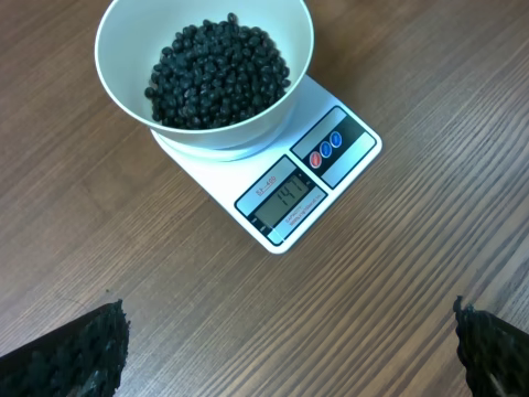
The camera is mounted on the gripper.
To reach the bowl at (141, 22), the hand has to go left.
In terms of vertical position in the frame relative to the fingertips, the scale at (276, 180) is further up.
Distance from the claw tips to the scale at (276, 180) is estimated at 24 cm.
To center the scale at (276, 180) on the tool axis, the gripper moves 2 cm to the left and 6 cm down.
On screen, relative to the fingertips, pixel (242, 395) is lower.
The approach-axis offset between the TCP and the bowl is 27 cm.
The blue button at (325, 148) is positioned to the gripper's right.
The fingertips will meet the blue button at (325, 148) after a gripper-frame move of 2 cm to the right, 3 cm down and 25 cm forward.
